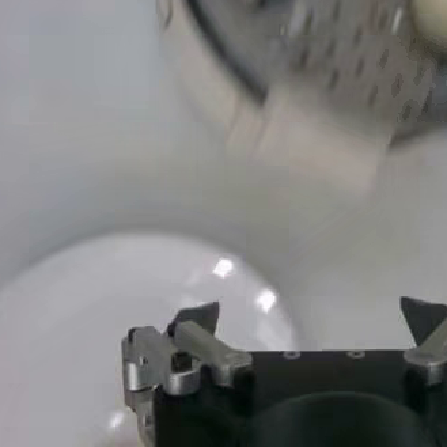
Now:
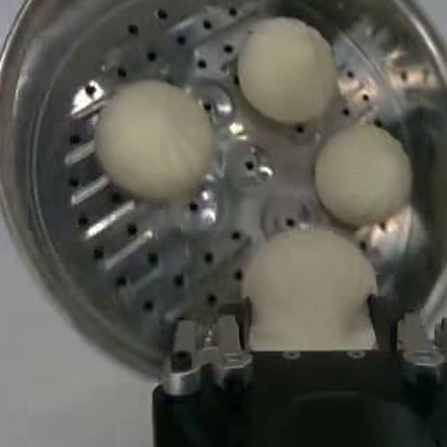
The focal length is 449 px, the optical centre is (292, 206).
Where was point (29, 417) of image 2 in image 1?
[86, 169]
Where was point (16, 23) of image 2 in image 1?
out of view
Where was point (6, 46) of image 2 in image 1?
out of view
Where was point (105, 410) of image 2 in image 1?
[155, 185]
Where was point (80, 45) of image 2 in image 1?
out of view
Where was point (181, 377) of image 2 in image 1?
on the gripper
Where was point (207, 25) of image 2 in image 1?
out of view
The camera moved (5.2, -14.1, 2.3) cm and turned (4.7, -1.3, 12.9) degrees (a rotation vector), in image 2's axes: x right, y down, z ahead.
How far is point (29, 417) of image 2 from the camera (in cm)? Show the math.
Match in image 1: (86, 169)
Lens distortion: small
Corrected for the turn = (86, 169) rotated by (-4.7, 1.3, -12.9) degrees = (99, 251)
Shift in y = 251 - 417 = -166 px
Pixels from centre = 251 - 206 = 45 px
Depth = (focal length · move down - pixels from centre · move ahead) / shift = (449 · (-14.1) - 45 · 2.3) / (-166) = (-6330.9 - 103.5) / (-166) = -6434.4 / (-166) = 38.8 cm
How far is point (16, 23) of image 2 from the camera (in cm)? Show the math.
Match in image 1: out of view, so can't triangulate
Estimated depth ≈ 22.2 cm
